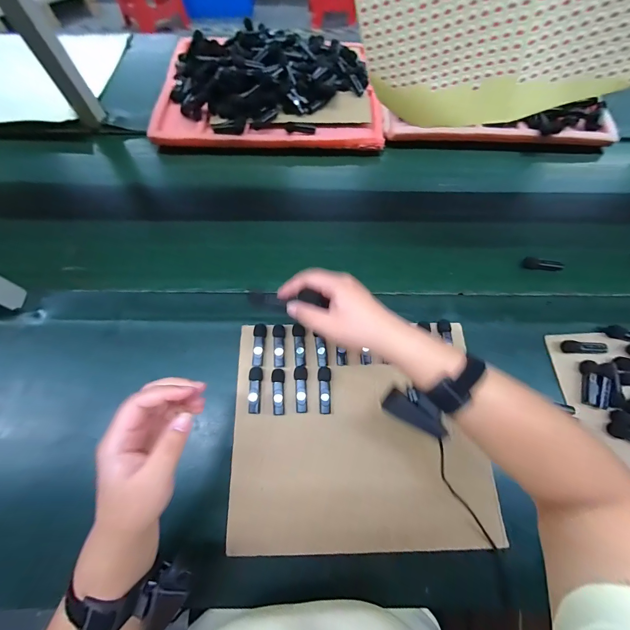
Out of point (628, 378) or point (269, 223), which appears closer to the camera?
point (628, 378)

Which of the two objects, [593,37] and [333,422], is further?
[333,422]

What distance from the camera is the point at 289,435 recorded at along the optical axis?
443 millimetres

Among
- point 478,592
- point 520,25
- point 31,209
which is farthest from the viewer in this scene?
point 31,209

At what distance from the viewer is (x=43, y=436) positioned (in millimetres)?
422

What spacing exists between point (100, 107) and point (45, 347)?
0.543 m

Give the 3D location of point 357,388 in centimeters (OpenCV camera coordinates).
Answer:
(6.6, 11.4, 46.0)

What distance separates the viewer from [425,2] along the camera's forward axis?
0.178 meters

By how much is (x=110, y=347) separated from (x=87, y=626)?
1.061 feet

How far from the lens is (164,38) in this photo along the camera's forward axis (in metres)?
0.806

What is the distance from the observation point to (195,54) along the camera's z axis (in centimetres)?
64.0

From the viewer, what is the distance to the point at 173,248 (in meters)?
0.586

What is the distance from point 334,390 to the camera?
46.3 cm

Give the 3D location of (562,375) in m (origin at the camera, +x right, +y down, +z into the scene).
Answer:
(0.384, 0.094, 0.460)

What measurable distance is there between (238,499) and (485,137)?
81.9cm

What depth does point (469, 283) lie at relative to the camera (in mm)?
519

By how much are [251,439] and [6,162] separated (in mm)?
1314

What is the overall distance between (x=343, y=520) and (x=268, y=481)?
0.116 metres

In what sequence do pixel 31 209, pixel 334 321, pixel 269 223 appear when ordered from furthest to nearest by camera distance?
pixel 31 209 > pixel 269 223 > pixel 334 321

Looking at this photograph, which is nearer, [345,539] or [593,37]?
[593,37]

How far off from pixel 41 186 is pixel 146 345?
63.2 cm

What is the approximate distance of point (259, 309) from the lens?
1.652 feet

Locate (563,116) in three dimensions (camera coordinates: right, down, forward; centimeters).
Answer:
(53.6, -42.8, 63.9)
